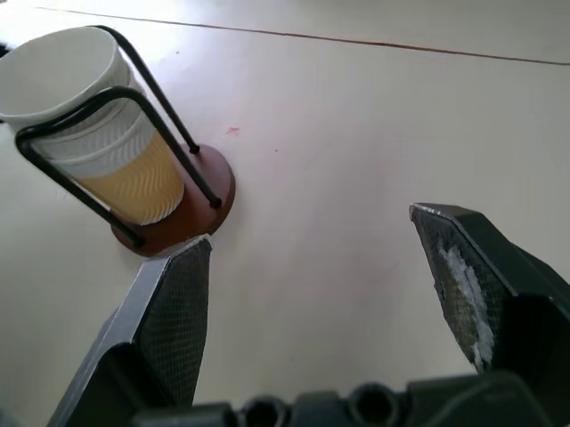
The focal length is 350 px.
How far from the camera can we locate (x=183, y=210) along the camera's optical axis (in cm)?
25.2

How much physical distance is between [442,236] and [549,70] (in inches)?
10.80

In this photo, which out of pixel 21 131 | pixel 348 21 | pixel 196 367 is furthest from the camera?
pixel 348 21

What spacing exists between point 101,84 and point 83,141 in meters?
0.032

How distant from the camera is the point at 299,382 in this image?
16.9cm

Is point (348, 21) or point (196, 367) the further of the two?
point (348, 21)

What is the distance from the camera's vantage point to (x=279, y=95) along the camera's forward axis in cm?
30.3

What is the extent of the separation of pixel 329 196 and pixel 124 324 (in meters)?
0.189

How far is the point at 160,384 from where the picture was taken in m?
0.065

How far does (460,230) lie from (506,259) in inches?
0.43

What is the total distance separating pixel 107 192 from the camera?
0.707ft

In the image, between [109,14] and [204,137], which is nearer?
[204,137]

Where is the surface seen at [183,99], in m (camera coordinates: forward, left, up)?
(0.320, 0.089, 0.104)

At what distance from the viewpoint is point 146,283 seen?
71mm

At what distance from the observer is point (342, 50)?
1.048ft

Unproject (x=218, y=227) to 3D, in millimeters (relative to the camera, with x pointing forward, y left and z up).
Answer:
(239, 42, -10)

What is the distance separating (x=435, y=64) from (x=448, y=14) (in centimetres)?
7.0

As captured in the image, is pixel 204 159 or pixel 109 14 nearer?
pixel 204 159

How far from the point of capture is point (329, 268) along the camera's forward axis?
207mm

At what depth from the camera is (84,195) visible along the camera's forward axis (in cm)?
20.2

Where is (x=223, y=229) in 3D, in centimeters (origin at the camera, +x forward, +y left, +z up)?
(23.7, 3.8, -1.1)

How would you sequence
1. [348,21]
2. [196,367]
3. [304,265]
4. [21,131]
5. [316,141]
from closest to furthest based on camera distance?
[196,367] → [21,131] → [304,265] → [316,141] → [348,21]

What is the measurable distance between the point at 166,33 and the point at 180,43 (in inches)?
1.25
